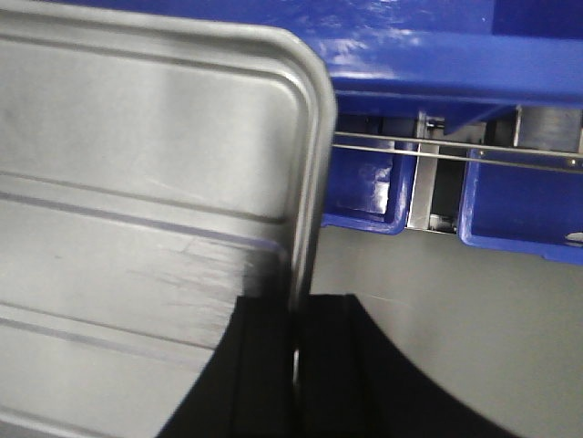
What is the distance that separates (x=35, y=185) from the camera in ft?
0.435

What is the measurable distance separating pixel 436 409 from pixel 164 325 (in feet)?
0.292

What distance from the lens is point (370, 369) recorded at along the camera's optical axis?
7.9cm

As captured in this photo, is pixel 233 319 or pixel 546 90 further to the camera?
pixel 546 90

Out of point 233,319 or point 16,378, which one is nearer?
point 233,319

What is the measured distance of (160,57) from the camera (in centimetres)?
11.9

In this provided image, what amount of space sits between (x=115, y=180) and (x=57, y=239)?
0.088 ft

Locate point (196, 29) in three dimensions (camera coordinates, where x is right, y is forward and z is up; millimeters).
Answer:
(-23, 110, 42)

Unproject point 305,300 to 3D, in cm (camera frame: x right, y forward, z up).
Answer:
(0.4, 10.7, -2.3)

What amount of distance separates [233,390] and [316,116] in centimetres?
6.4

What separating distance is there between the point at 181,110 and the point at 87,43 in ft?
0.101

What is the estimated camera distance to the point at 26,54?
0.126 metres

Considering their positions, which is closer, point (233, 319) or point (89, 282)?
point (233, 319)

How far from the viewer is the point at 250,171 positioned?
121 millimetres

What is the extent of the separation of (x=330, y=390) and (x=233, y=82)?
0.078m

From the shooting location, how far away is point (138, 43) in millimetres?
118

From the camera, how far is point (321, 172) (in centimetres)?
11.0

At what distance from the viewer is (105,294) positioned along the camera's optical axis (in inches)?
5.34

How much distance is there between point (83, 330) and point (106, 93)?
0.236 feet

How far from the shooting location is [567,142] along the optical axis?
254mm

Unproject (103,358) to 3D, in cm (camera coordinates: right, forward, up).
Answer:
(-5.7, 13.8, -4.7)
